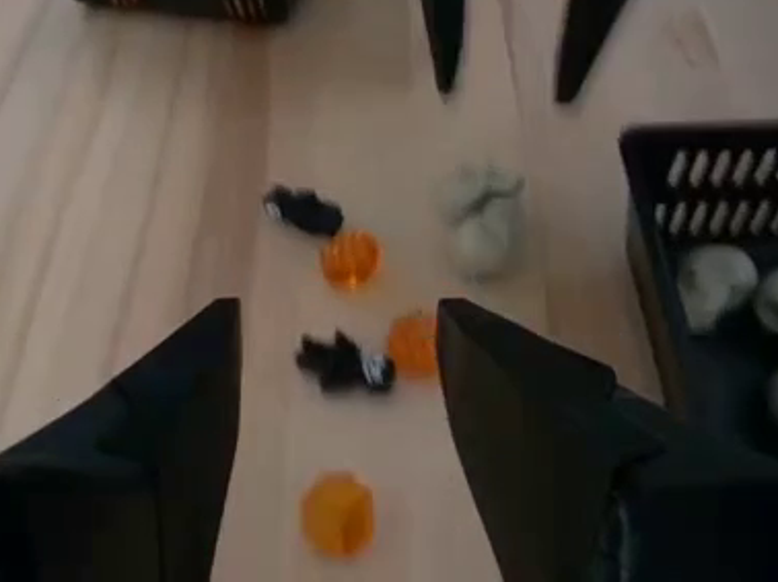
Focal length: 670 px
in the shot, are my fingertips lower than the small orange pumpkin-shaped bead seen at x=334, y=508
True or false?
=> False
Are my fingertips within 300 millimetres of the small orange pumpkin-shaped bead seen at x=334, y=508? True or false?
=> True
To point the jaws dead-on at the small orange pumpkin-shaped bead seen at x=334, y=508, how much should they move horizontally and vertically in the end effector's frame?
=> Right by 2 millimetres and down by 95 millimetres
